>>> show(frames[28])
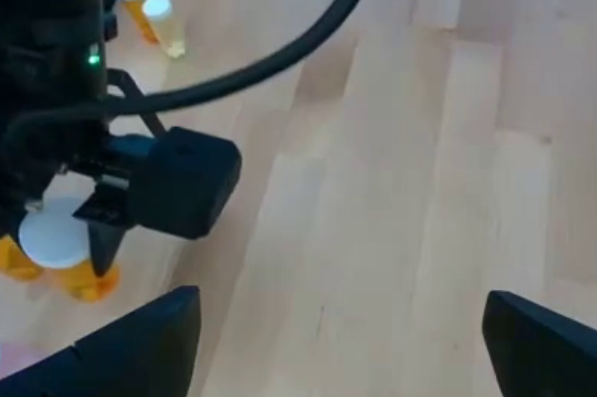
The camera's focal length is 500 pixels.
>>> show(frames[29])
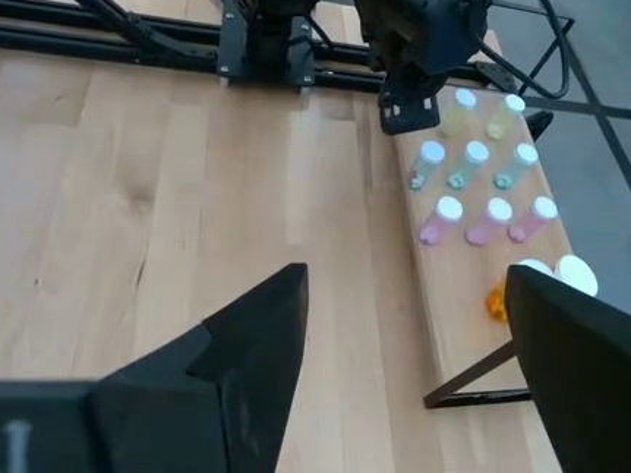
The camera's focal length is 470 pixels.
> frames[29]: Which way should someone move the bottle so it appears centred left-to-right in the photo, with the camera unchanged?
left
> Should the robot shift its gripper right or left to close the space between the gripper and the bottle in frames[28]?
left
